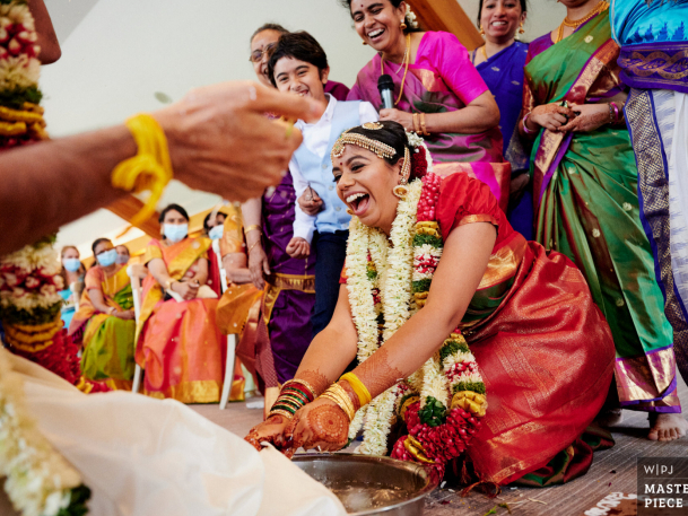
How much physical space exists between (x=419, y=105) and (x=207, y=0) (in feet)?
11.0

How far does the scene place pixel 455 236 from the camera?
1.83m

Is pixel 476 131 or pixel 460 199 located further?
pixel 476 131

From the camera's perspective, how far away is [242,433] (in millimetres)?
3047

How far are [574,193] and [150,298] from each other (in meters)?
3.80

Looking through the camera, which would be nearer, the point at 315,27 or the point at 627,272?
the point at 627,272

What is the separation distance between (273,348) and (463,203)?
5.61 ft

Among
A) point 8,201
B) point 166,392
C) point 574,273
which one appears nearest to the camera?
point 8,201

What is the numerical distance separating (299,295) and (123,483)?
236cm

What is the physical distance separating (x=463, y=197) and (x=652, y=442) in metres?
1.31

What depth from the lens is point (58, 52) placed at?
136cm

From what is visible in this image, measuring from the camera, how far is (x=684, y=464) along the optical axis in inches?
73.2

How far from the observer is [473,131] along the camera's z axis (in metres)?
2.62

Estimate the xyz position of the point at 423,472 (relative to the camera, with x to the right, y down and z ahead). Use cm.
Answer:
(19, 53, 138)

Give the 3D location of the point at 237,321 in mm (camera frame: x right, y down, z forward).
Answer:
(-800, 476, 4202)

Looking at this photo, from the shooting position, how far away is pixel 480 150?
264 centimetres

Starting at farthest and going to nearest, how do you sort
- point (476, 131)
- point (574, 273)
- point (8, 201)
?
1. point (476, 131)
2. point (574, 273)
3. point (8, 201)

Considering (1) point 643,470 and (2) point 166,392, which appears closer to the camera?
(1) point 643,470

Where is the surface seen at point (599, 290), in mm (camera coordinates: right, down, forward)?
(1143, 147, 2561)

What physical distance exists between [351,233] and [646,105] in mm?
1262

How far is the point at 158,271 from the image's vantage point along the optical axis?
503 cm

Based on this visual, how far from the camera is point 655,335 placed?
242 centimetres

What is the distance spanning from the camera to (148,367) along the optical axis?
15.6 feet
